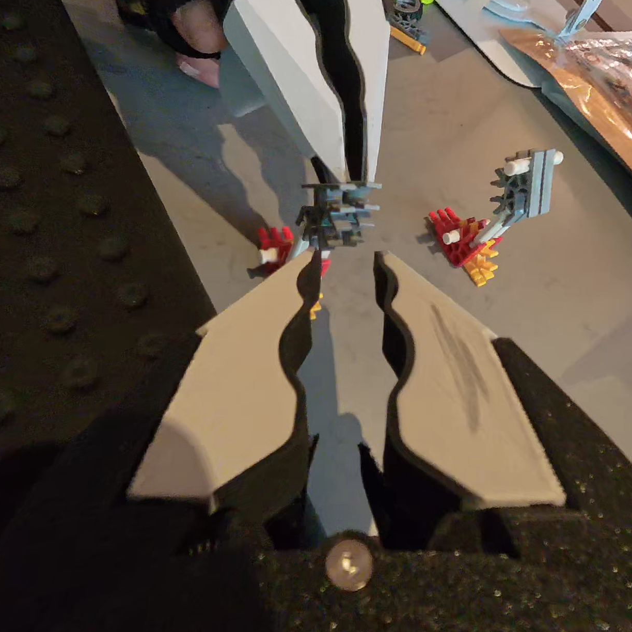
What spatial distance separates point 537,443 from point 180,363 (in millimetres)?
70

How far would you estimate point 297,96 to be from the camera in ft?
0.445

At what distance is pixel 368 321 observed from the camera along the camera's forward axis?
0.203 metres

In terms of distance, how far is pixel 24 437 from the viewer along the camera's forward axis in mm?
137

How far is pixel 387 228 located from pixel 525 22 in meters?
0.309

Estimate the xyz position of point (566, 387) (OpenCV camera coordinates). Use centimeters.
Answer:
(13.4, 3.7, 21.2)

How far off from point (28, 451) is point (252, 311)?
0.088 m

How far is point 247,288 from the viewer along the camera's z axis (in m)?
0.196

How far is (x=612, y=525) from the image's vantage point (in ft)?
0.188

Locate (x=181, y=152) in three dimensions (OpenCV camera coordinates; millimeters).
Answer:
(-68, -86, 219)

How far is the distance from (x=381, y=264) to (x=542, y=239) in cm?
18.4

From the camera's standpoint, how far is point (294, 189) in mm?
226

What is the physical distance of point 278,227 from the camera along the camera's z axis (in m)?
0.213

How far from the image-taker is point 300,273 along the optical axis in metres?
0.119

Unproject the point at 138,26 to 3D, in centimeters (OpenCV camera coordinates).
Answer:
(-10.2, -17.1, 24.5)

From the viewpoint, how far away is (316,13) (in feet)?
0.504
